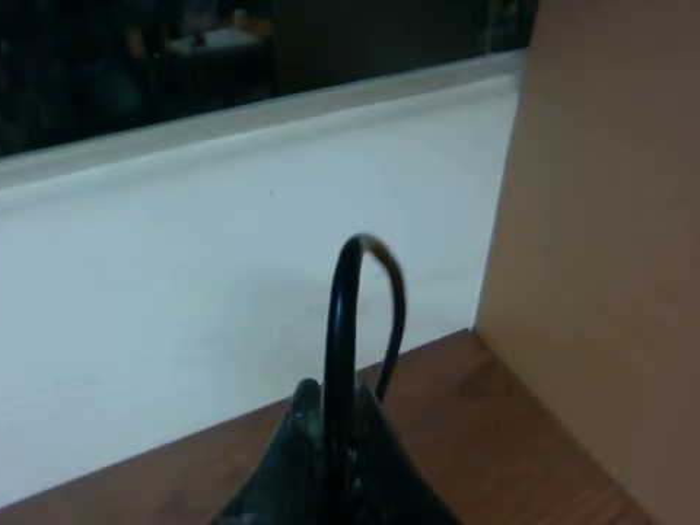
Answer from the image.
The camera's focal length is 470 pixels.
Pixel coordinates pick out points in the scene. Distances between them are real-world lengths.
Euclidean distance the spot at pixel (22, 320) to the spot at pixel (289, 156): 29.3 centimeters
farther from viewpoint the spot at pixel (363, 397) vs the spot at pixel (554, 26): The spot at pixel (554, 26)
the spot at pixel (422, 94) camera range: 48.3 centimeters
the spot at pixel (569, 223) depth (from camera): 51.8 centimeters
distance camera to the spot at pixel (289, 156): 45.6 centimeters
